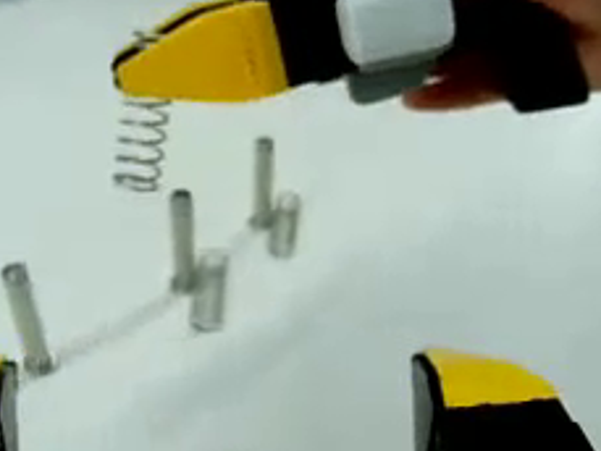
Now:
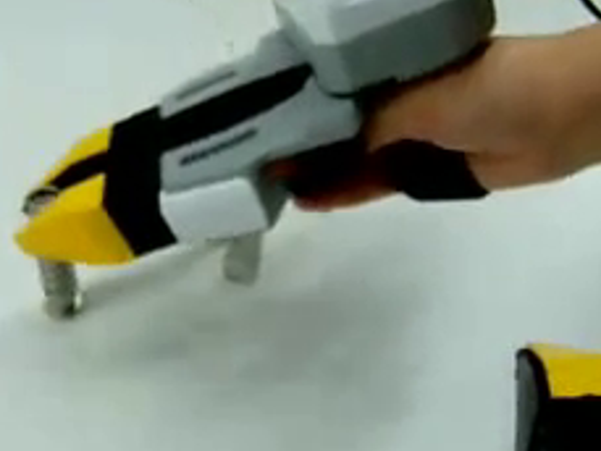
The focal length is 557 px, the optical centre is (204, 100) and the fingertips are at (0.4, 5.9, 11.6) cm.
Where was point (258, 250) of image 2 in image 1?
[222, 301]
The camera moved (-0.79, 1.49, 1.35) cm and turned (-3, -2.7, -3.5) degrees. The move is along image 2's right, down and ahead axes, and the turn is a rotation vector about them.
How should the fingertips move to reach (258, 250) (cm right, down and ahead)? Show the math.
Match in image 1: (222, 301)
Lens distortion: too large to triangulate
Depth: about 25.2 cm
Right of the camera: about 2.5 cm
Down from the camera: about 7.0 cm
From the fingertips = (right, down, depth) - fingertips = (2.5, 7.0, 25.2) - (0.4, 5.9, 11.6) = (2.1, 1.1, 13.6) cm
Between the fingers? no
